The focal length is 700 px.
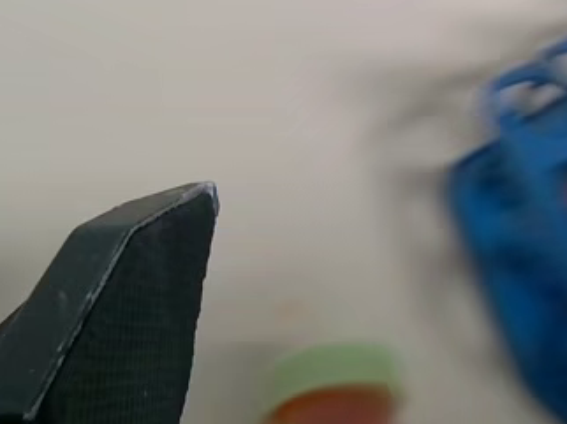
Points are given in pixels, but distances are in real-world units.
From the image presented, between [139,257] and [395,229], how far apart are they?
162 mm

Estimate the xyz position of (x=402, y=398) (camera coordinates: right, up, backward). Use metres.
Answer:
(0.032, -0.050, -0.191)

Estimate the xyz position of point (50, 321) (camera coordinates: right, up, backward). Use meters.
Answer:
(-0.021, -0.010, -0.068)

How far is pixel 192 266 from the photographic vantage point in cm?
9.5

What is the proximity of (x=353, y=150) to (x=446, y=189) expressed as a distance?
37 mm

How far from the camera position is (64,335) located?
0.07 meters

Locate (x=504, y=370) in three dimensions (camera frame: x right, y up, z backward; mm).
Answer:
(65, -47, -203)

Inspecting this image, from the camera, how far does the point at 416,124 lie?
26.8 centimetres

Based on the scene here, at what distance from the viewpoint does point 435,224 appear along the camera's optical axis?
0.776ft

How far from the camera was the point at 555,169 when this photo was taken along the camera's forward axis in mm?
202

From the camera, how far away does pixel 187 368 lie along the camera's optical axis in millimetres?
92

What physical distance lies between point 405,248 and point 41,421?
0.18m

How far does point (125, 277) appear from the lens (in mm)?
75

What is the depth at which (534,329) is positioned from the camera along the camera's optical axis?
0.21 metres

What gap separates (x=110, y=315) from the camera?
7.2cm
